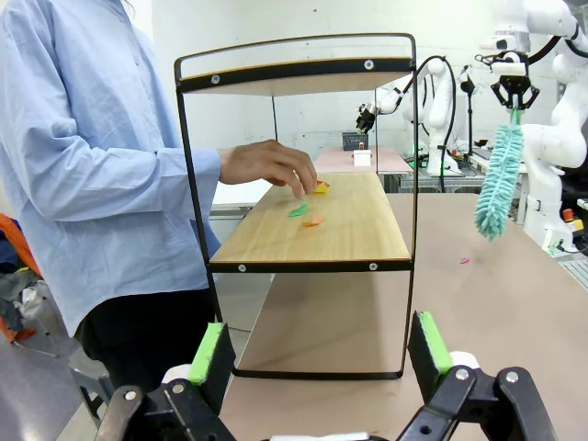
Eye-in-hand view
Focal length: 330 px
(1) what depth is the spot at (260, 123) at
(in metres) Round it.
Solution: 3.40m
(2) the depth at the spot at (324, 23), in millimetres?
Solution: 2909mm
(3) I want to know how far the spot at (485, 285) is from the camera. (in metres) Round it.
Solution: 0.52m
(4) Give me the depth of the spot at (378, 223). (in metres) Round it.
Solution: 0.38m
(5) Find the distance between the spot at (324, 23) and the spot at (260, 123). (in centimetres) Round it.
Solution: 128cm
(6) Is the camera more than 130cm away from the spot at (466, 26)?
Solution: yes
